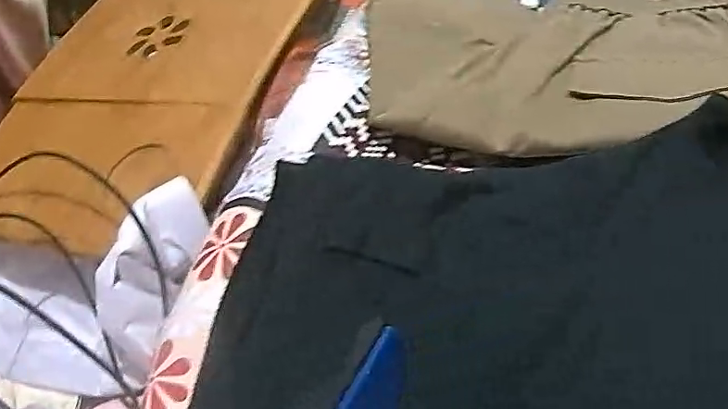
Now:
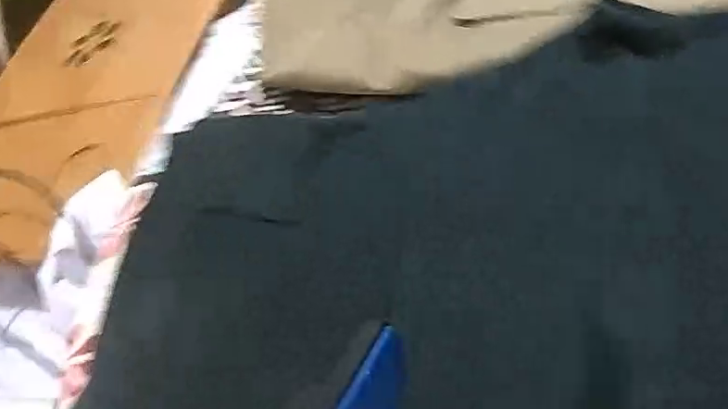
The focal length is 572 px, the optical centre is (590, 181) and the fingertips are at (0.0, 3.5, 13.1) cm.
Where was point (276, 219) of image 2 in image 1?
[405, 269]
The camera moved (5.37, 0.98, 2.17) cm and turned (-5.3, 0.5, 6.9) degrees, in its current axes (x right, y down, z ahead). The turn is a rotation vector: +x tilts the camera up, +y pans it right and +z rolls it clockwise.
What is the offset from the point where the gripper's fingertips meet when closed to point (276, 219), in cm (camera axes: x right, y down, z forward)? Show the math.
In image 1: (405, 269)
Lens distortion: too large to triangulate
Depth by eye ≈ 21.6 cm
Right of the camera ≈ -13.3 cm
Down from the camera ≈ 1.6 cm
From the fingertips = (right, down, depth) - fingertips = (-13.3, 1.6, 21.6) - (0.0, 3.5, 13.1) = (-13.3, -1.9, 8.5) cm
Would the fingertips close on that exact spot? no
